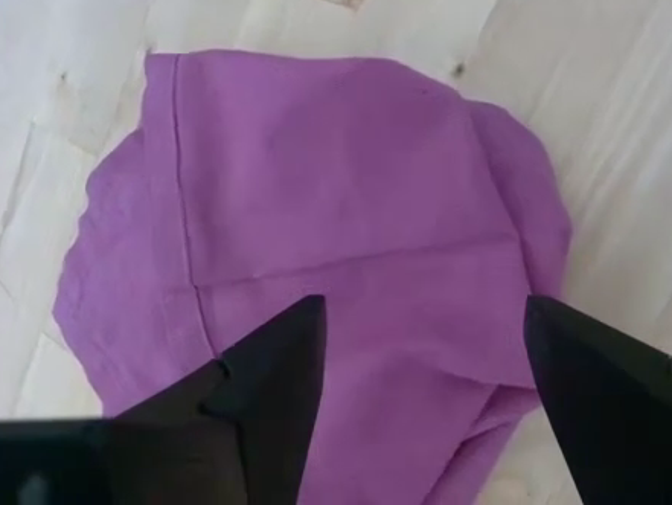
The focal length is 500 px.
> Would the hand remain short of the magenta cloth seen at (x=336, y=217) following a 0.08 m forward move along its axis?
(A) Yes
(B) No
(B) No
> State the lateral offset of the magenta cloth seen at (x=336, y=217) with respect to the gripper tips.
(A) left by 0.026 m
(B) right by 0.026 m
(A) left by 0.026 m
